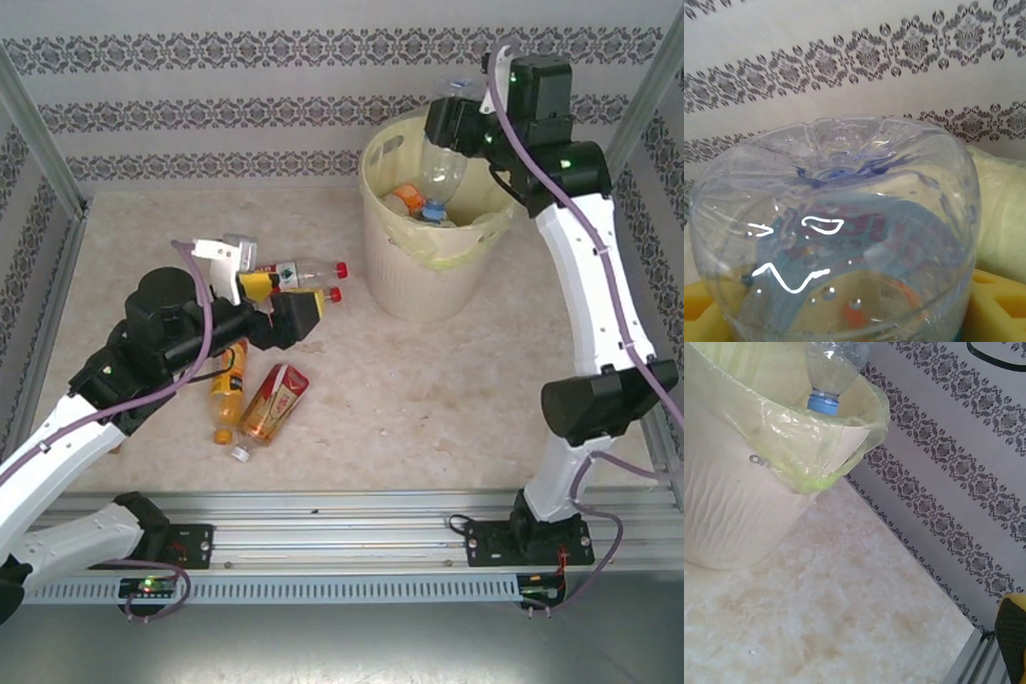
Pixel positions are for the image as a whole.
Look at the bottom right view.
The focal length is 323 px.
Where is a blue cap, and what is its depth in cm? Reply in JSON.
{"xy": [823, 402], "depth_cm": 33.0}
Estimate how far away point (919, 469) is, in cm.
78.1
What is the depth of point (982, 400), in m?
0.666
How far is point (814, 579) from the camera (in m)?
0.557
